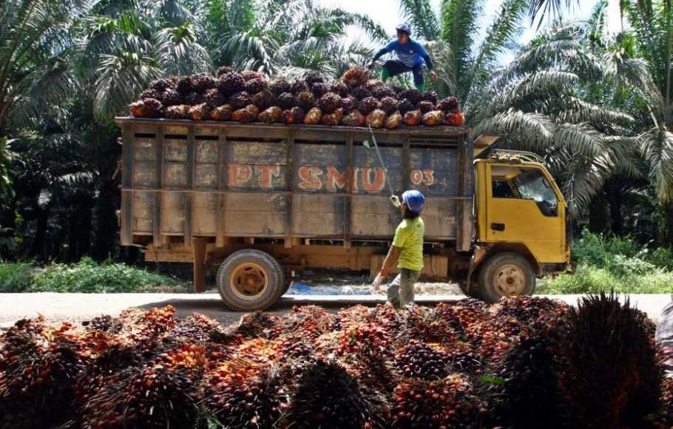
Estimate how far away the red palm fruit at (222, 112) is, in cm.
898.4
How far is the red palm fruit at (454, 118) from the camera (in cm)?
919.5
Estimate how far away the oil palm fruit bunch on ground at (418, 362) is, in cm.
352.3
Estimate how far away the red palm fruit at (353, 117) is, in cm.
910.2
